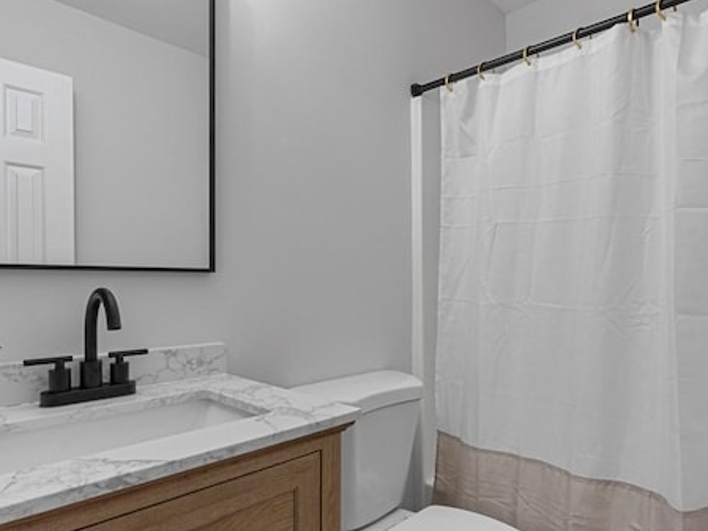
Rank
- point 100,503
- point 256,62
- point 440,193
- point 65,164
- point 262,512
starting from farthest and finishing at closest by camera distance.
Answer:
point 440,193 → point 256,62 → point 65,164 → point 262,512 → point 100,503

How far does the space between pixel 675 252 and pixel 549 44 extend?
728 millimetres

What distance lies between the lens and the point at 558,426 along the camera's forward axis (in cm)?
155

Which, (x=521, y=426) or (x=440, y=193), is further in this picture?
(x=440, y=193)

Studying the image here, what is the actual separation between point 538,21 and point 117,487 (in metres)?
2.40

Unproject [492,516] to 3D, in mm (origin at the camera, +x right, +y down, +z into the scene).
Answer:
(473, 855, 1710)

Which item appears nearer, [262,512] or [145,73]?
[262,512]

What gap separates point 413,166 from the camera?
1.97 m

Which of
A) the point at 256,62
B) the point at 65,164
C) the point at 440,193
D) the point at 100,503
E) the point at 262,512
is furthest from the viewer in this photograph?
the point at 440,193

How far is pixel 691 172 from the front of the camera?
132 cm

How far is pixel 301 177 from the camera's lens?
1.58 metres

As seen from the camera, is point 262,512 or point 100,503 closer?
point 100,503

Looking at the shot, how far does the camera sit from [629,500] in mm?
1421

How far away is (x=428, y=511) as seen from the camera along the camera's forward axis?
153 cm

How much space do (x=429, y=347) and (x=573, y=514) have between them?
75 centimetres

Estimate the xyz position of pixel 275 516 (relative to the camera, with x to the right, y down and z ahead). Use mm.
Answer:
(-136, 434, 883)

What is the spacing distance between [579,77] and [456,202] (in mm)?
548

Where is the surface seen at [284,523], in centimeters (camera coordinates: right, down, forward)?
(-12, 46, 90)

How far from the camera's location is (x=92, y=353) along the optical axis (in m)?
1.09

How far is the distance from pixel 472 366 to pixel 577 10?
154cm

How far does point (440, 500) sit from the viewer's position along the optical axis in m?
1.88

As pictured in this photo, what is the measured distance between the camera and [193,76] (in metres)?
1.33

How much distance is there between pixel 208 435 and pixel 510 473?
3.93 ft
